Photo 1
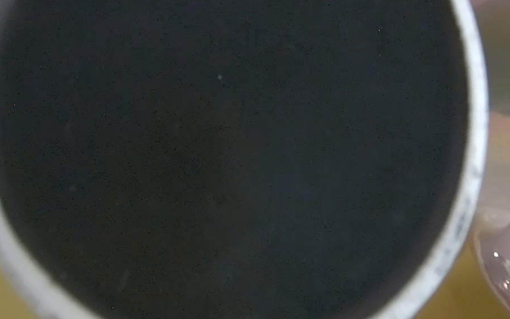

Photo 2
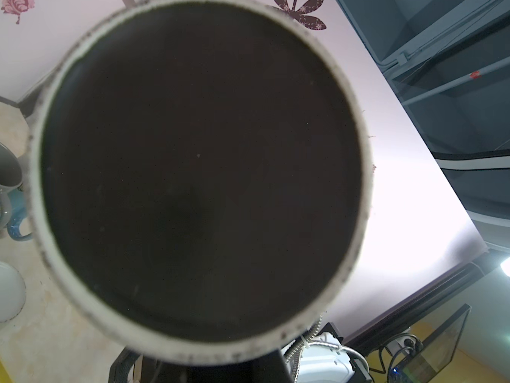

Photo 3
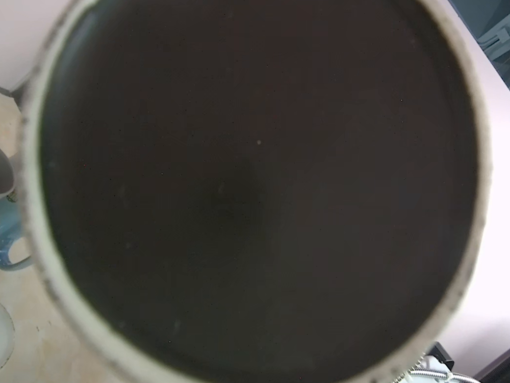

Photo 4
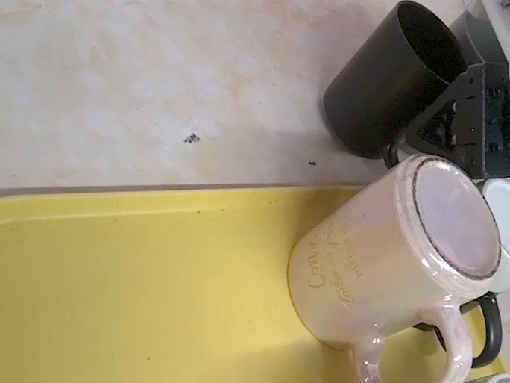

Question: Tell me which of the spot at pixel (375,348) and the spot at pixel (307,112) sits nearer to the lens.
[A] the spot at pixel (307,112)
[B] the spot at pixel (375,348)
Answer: B

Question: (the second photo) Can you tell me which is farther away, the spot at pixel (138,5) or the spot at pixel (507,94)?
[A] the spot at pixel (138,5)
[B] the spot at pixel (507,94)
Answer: B

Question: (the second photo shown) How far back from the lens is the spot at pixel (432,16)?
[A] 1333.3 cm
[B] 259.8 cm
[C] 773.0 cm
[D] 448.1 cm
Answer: B

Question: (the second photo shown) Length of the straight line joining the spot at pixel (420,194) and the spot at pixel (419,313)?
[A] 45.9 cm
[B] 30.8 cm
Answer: B

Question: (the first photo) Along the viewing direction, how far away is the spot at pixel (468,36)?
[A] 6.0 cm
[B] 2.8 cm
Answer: A

